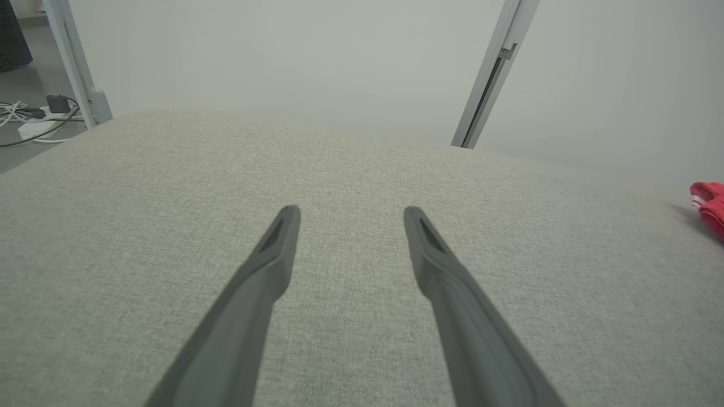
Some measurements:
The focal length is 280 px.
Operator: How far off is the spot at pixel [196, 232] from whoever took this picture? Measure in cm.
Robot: 20.7 cm.
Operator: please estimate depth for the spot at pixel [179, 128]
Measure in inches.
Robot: 14.1 in.
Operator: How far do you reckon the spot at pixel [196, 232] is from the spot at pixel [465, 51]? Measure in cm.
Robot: 65.0 cm.
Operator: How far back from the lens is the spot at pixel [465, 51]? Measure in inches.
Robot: 24.3 in.
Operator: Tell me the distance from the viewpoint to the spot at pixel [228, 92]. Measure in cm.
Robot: 71.6 cm.
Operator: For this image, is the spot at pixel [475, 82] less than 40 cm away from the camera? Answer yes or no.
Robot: No.
